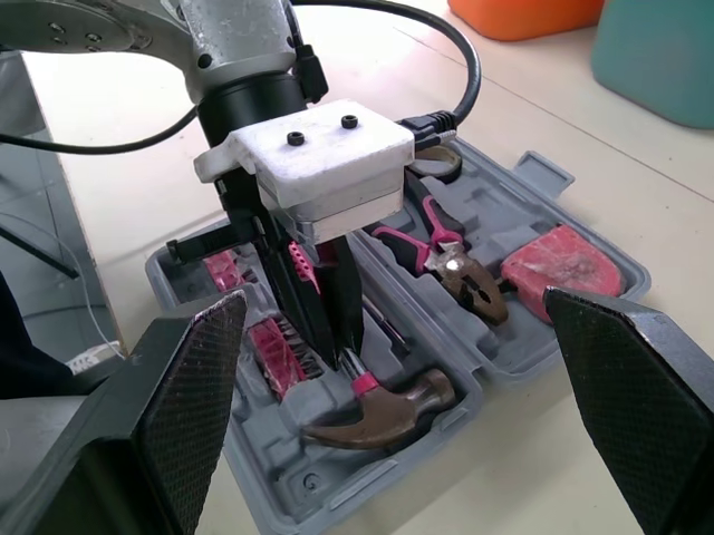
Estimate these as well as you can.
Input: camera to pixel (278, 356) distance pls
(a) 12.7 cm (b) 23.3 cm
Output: b
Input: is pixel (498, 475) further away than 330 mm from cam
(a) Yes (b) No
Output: b
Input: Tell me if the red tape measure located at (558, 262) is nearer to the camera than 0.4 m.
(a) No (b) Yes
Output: b
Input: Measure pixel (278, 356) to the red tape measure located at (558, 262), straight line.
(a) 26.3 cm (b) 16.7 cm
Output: b
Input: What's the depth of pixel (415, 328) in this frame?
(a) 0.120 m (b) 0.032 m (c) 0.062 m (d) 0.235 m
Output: d
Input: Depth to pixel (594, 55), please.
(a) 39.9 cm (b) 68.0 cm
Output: a
